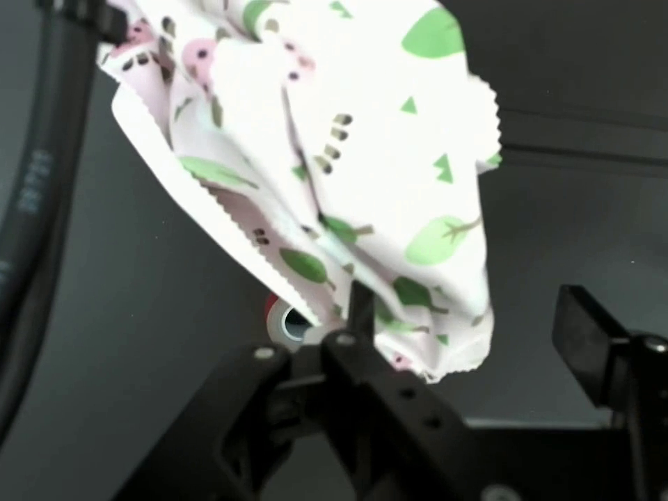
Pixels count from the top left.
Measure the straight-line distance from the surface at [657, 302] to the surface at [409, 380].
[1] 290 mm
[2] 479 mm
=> [2] 479 mm
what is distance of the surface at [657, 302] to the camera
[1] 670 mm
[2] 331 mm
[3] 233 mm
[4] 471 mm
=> [4] 471 mm
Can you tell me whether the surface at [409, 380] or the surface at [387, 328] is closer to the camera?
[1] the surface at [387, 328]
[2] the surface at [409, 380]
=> [2] the surface at [409, 380]
